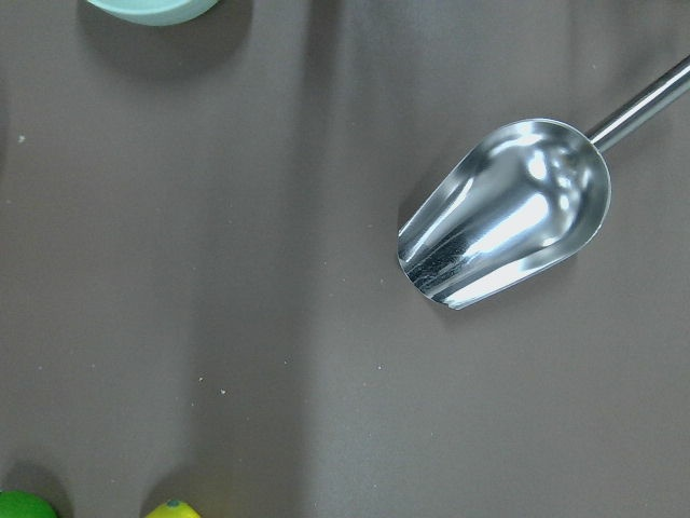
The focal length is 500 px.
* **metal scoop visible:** YES
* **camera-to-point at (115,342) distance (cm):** 37.2
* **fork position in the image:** not visible
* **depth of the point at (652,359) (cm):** 36.0
